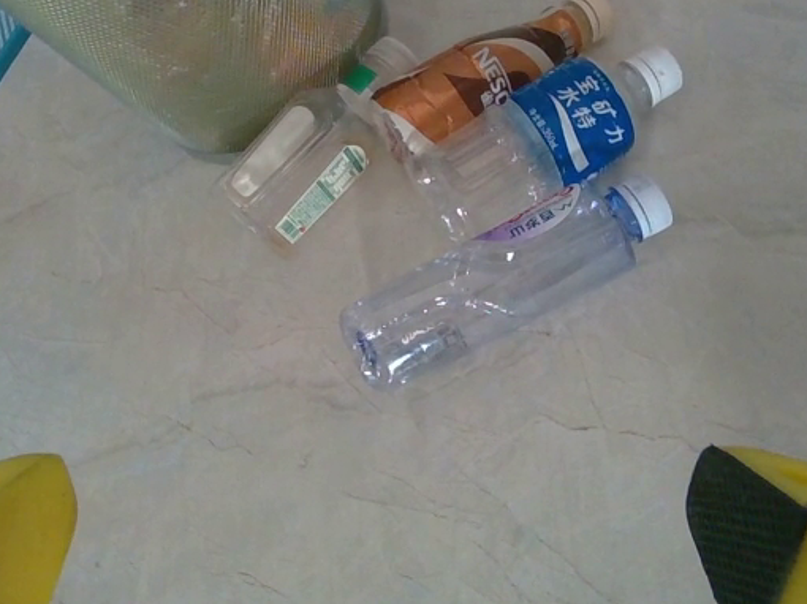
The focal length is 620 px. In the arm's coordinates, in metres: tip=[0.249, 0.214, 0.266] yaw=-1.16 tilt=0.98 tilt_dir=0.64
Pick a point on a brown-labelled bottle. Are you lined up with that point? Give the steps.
Brown-labelled bottle: pixel (483, 73)
Going straight down, the gripper lands at: (547, 546)
Offset right in the image ≈ 0.003 m
Offset up in the image ≈ 0.254 m
Image right, in the arm's axes = (cos(yaw), sin(yaw)) = (cos(-1.16), sin(-1.16)) = (0.399, -0.917)
Image up, in the arm's axes = (-sin(yaw), cos(yaw)) = (0.917, 0.399)
Move = offset right × image right + offset up × image up = 0.003 × (0.399, -0.917) + 0.254 × (0.917, 0.399) = (0.234, 0.099) m
Target = tip + move = (0.249, 0.214) + (0.234, 0.099) = (0.483, 0.313) m
Length of the move = √(0.234² + 0.099²) = 0.254 m
Lined up (within 0.02 m)? 0.254 ≥ 0.02, so no
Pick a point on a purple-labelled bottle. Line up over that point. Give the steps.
Purple-labelled bottle: pixel (497, 294)
Going straight down, the gripper lands at: (547, 546)
Offset right in the image ≈ -0.006 m
Offset up in the image ≈ 0.121 m
Image right, in the arm's axes = (cos(yaw), sin(yaw)) = (cos(-1.16), sin(-1.16)) = (0.399, -0.917)
Image up, in the arm's axes = (-sin(yaw), cos(yaw)) = (0.917, 0.399)
Move = offset right × image right + offset up × image up = -0.006 × (0.399, -0.917) + 0.121 × (0.917, 0.399) = (0.109, 0.054) m
Target = tip + move = (0.249, 0.214) + (0.109, 0.054) = (0.358, 0.268) m
Length of the move = √(0.109² + 0.054²) = 0.122 m
Lined up to begin with (within 0.02 m)? 0.122 ≥ 0.02, so no
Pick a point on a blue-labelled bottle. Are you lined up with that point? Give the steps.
Blue-labelled bottle: pixel (570, 128)
Going straight down, the gripper lands at: (547, 546)
Offset right in the image ≈ 0.045 m
Offset up in the image ≈ 0.199 m
Image right, in the arm's axes = (cos(yaw), sin(yaw)) = (cos(-1.16), sin(-1.16)) = (0.399, -0.917)
Image up, in the arm's axes = (-sin(yaw), cos(yaw)) = (0.917, 0.399)
Move = offset right × image right + offset up × image up = 0.045 × (0.399, -0.917) + 0.199 × (0.917, 0.399) = (0.200, 0.038) m
Target = tip + move = (0.249, 0.214) + (0.200, 0.038) = (0.449, 0.252) m
Length of the move = √(0.200² + 0.038²) = 0.204 m
Lined up (within 0.02 m)? 0.204 ≥ 0.02, so no
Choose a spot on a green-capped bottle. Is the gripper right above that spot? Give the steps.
Green-capped bottle: pixel (296, 176)
Going straight down, the gripper lands at: (547, 546)
Offset right in the image ≈ -0.137 m
Offset up in the image ≈ 0.236 m
Image right, in the arm's axes = (cos(yaw), sin(yaw)) = (cos(-1.16), sin(-1.16)) = (0.399, -0.917)
Image up, in the arm's axes = (-sin(yaw), cos(yaw)) = (0.917, 0.399)
Move = offset right × image right + offset up × image up = -0.137 × (0.399, -0.917) + 0.236 × (0.917, 0.399) = (0.162, 0.220) m
Target = tip + move = (0.249, 0.214) + (0.162, 0.220) = (0.411, 0.434) m
Length of the move = √(0.162² + 0.220²) = 0.273 m
Lined up (within 0.02 m)? 0.273 ≥ 0.02, so no
